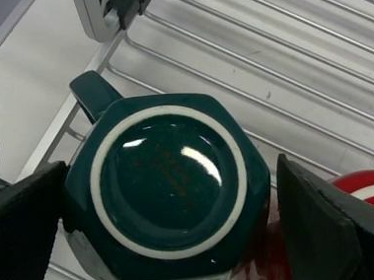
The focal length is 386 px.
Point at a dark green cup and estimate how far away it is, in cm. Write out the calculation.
Location: (167, 174)
Endpoints: (63, 185), (268, 199)
Apparent size = √((268 - 63)² + (199 - 185)²) = 205 px
Actual size ≈ 6.2 cm
Distance from the camera = focal length × actual size / apparent size = 386 × 6.2 / 205 = 11.7 cm
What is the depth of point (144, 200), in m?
0.11
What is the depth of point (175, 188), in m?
0.11
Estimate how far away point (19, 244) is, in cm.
11.5
